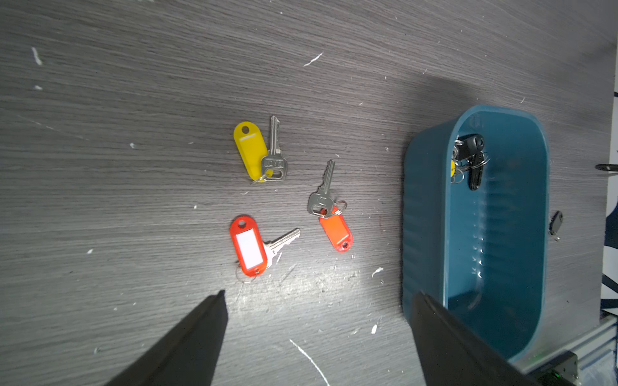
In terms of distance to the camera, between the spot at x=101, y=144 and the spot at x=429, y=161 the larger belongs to the spot at x=429, y=161.
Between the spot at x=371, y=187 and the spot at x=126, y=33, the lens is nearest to the spot at x=126, y=33.
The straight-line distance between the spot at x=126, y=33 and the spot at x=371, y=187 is 9.2 inches.
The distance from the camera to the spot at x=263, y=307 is 7.6 inches.
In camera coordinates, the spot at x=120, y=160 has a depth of 6.0 inches.
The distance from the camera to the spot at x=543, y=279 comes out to 9.5 inches.
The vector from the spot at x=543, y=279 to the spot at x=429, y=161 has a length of 7.7 inches.
